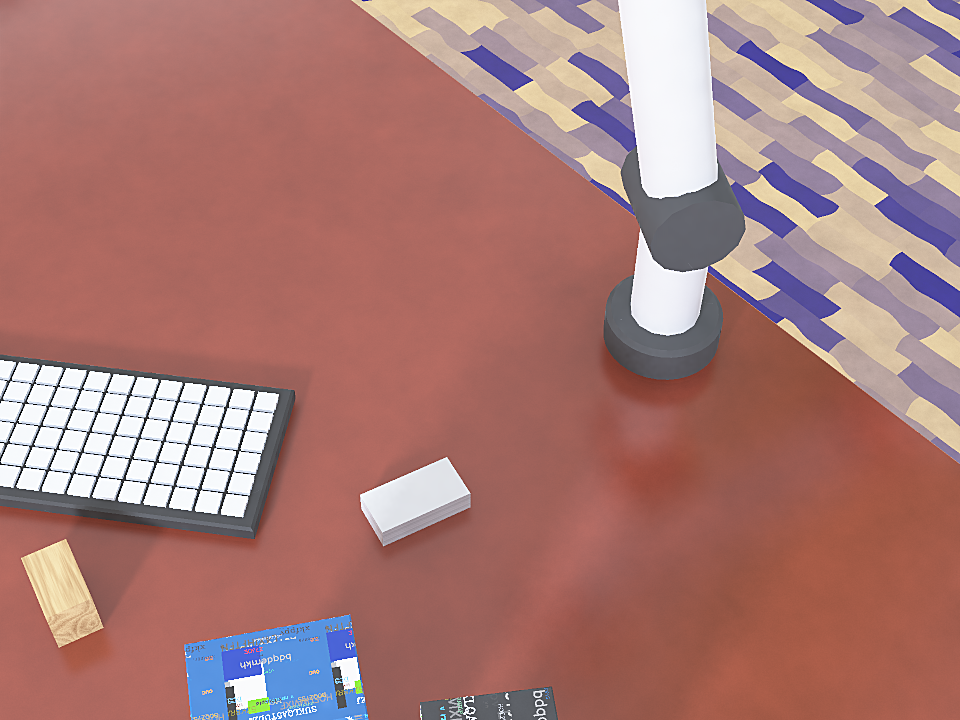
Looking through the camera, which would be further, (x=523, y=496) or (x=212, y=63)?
(x=212, y=63)

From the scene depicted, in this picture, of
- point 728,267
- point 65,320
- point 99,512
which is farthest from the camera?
point 728,267

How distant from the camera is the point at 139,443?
3.540ft

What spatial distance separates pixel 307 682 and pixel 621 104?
205.7 cm

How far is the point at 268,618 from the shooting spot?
100.6cm

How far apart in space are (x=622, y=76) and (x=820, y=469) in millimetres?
1780

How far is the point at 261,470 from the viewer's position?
106.8 cm

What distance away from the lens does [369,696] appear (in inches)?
38.14

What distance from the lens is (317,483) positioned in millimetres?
1078

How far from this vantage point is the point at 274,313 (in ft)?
3.88

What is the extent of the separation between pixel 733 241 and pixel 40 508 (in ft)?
1.76

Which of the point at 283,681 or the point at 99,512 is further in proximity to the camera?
the point at 99,512

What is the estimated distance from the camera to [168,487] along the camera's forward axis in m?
1.05

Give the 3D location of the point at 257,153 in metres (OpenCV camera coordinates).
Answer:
(-0.200, -0.185, 1.305)

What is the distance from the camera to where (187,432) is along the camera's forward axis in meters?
1.09

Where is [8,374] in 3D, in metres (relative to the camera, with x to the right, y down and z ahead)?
(-0.363, 0.011, 1.120)

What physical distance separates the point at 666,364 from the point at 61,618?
18.91 inches

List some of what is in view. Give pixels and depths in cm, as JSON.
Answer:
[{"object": "block", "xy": [415, 501], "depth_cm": 104.6}]
